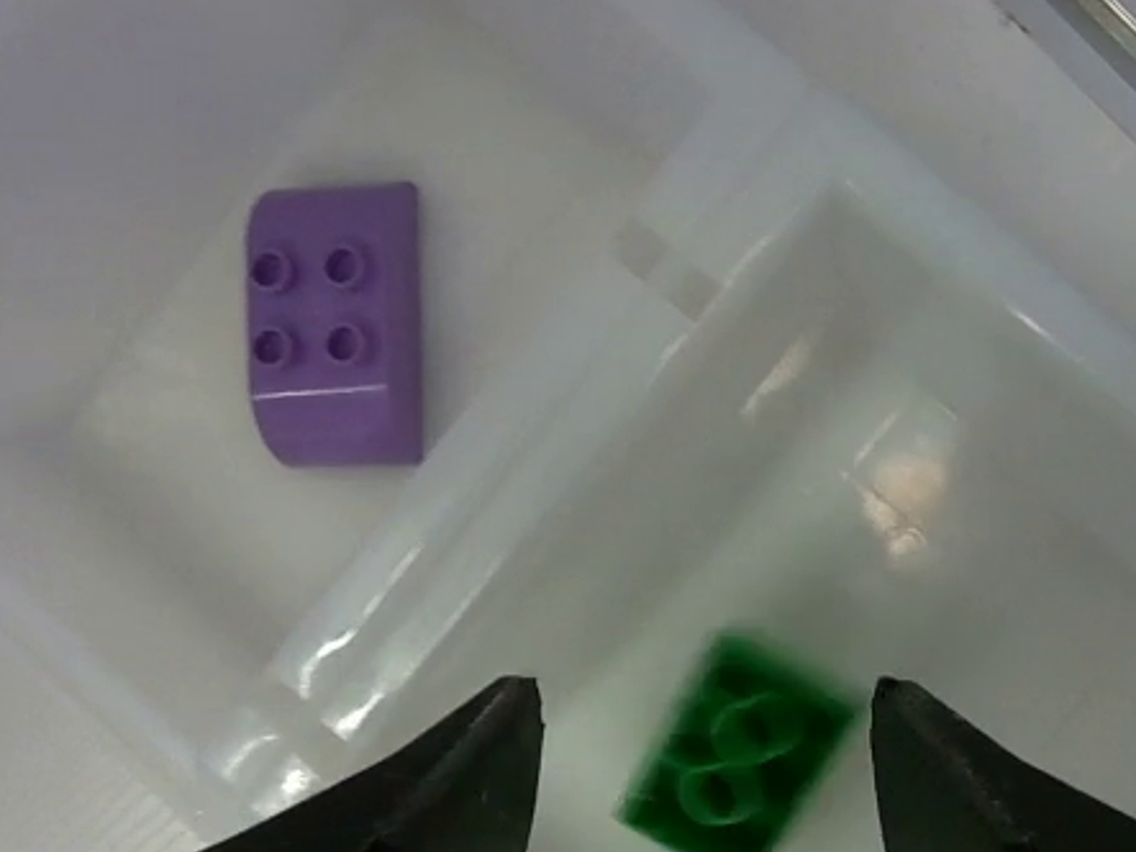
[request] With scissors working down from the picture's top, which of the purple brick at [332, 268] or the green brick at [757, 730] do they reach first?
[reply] The purple brick.
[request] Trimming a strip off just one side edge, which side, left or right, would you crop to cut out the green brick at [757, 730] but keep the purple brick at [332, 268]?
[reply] Right.
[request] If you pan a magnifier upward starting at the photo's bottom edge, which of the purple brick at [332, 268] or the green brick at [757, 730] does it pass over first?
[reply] The green brick.
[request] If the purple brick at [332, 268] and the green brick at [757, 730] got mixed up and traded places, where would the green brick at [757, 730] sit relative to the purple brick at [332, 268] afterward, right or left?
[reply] Left.
